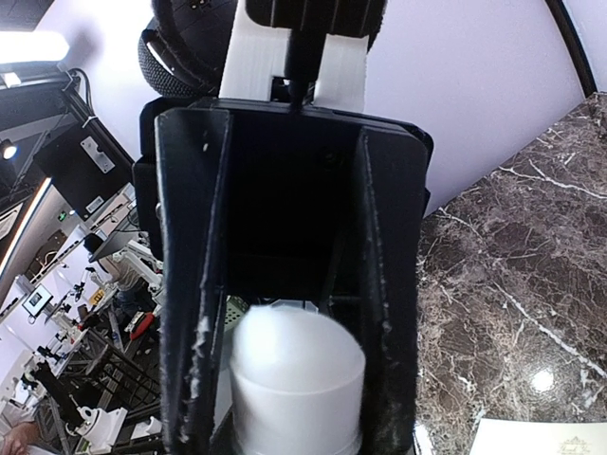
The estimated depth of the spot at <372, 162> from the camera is 7.4 cm.
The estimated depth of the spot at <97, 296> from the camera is 324.7 cm.
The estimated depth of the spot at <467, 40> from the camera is 51.8 cm.
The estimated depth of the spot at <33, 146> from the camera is 312.1 cm.
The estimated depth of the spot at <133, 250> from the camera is 115.9 cm.
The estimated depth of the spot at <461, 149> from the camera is 60.8 cm.
